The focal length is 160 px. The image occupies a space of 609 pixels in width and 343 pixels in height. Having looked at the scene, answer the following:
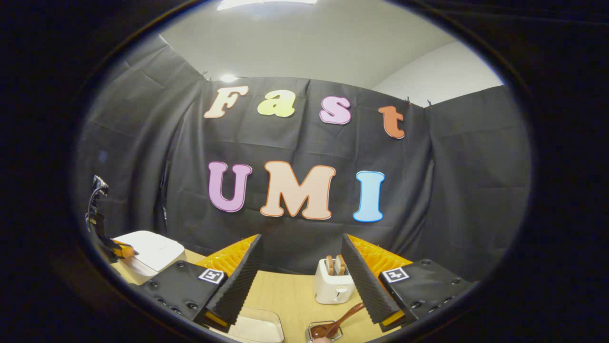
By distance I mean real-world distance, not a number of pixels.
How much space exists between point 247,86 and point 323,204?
1.020 meters

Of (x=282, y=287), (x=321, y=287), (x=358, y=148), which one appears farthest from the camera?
(x=358, y=148)

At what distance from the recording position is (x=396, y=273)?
0.061m

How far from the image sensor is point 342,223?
0.767m

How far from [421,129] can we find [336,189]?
0.955 meters

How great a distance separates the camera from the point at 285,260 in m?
0.725

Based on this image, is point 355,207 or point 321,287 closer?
point 321,287

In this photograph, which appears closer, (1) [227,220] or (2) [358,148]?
(1) [227,220]

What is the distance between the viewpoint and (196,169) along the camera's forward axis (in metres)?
0.703

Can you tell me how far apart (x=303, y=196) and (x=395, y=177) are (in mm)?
570

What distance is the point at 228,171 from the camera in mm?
747

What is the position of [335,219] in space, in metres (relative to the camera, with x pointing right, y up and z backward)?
(0.161, -0.275, -0.773)

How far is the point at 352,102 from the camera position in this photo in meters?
1.007

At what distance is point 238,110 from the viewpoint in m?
0.816

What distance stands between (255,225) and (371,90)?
58.11 inches

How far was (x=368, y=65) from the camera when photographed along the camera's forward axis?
5.867 feet

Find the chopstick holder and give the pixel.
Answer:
[337,333]

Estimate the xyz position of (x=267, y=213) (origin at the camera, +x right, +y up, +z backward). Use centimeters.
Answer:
(-19.5, -23.0, -76.0)
